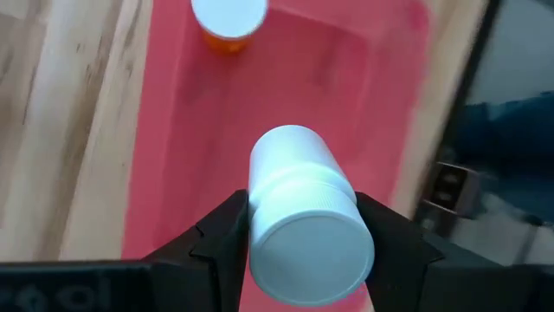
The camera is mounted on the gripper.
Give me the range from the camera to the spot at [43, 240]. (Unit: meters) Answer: The depth is 0.227 meters.
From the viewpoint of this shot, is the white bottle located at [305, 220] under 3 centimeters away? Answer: nope
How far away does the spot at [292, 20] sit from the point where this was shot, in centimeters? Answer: About 24.3 centimeters.
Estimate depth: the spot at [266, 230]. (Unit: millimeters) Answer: About 76 millimeters.
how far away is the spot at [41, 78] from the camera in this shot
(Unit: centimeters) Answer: I'd say 20.9 centimeters.
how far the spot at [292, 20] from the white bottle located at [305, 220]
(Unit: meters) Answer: They're about 0.217 meters apart.
